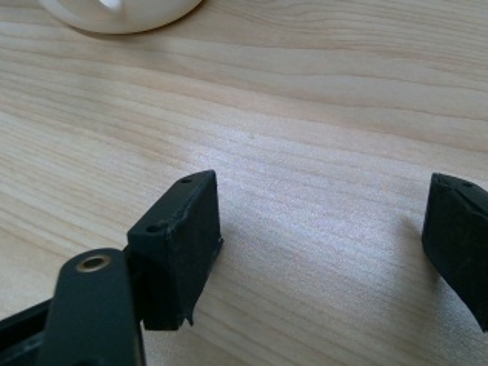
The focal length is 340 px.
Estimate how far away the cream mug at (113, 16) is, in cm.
14.6
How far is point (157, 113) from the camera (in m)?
0.131
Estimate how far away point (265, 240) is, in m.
0.106
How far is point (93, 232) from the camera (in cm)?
10.7
